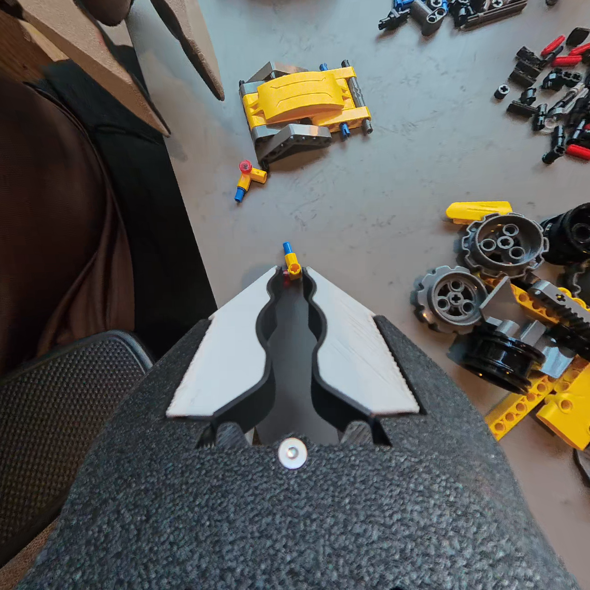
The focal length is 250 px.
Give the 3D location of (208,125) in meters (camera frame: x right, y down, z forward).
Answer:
(-0.061, -0.119, 0.174)

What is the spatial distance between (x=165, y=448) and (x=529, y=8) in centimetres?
33.1

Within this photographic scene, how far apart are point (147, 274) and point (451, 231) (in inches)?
10.67

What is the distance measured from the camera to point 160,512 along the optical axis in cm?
4.3

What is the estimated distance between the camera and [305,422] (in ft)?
0.47

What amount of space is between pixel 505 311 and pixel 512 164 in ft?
0.33

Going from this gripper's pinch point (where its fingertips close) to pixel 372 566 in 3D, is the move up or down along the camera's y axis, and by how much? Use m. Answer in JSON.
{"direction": "down", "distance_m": 0.056}

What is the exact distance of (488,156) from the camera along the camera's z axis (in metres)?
0.16

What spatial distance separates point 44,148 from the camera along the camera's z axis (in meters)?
0.21

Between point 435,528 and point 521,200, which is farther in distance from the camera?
point 521,200

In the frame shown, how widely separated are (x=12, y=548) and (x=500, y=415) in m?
0.27

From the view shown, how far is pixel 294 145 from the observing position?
169 mm

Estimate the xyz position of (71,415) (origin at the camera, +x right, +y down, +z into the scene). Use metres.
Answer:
(-0.133, 0.072, 0.147)

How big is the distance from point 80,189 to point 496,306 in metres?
0.34

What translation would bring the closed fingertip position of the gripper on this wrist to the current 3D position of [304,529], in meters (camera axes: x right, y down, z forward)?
(0.002, 0.054, -0.111)

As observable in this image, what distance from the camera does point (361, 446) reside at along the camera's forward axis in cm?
5.3

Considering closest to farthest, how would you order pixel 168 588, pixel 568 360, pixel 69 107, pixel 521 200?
pixel 168 588 < pixel 568 360 < pixel 521 200 < pixel 69 107

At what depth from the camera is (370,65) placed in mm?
175

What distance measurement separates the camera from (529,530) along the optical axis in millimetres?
45

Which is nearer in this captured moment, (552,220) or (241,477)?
(241,477)

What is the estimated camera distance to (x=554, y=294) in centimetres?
13.2

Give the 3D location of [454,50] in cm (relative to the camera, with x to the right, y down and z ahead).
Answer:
(11.2, -17.2, 17.4)

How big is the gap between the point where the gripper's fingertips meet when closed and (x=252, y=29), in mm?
187

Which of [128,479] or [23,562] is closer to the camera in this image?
[128,479]

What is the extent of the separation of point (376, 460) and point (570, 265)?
0.605ft

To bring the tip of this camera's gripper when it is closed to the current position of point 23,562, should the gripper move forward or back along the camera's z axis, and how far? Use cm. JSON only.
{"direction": "forward", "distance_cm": 2.1}

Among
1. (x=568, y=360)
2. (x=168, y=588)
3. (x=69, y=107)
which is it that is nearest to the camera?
(x=168, y=588)
